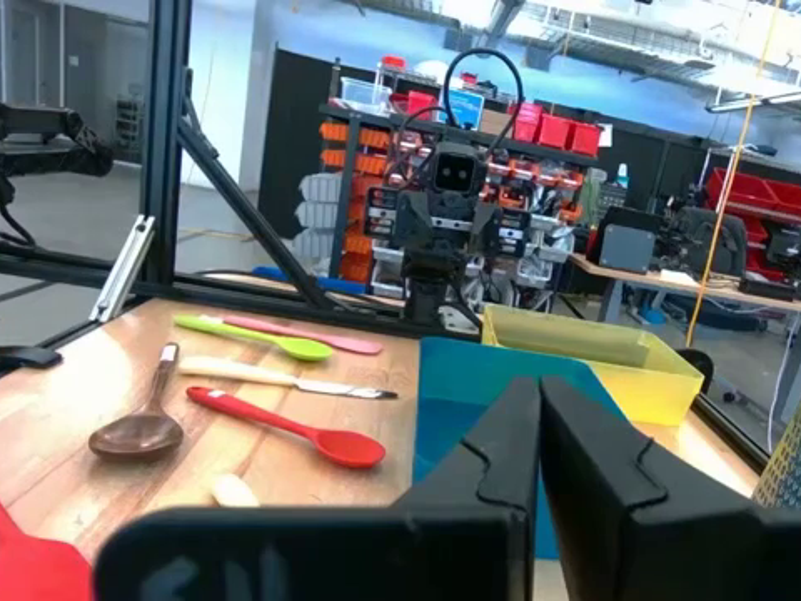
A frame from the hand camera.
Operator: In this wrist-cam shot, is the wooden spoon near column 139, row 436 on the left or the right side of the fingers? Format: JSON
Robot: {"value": "left"}
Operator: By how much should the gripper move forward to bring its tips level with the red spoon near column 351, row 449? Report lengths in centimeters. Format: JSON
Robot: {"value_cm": 27.1}
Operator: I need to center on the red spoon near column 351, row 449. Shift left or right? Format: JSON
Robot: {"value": "left"}
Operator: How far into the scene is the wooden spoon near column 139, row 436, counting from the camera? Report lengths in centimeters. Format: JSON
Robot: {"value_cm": 38.4}
